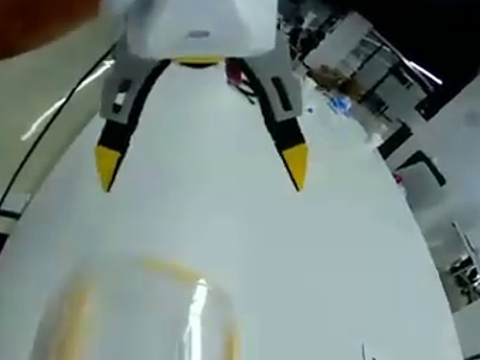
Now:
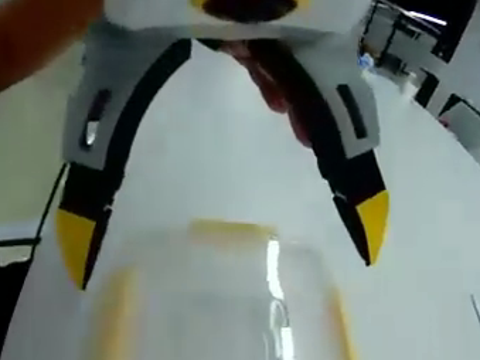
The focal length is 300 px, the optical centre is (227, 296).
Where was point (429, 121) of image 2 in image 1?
[384, 172]
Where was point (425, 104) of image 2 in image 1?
[387, 155]
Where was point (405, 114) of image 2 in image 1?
[362, 160]
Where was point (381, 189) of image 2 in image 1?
moved
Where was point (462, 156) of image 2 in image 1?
[402, 211]
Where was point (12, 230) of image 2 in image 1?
out of view
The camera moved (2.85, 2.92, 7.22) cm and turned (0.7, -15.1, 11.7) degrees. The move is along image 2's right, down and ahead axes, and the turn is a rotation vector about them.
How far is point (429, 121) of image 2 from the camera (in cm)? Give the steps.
Same point in image 1: (384, 172)
Lens distortion: too large to triangulate
Depth by eye ≈ 89.2 cm
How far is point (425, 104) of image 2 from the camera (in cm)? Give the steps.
Same point in image 1: (387, 155)
Lens distortion: too large to triangulate
Depth by eye ≈ 225.8 cm
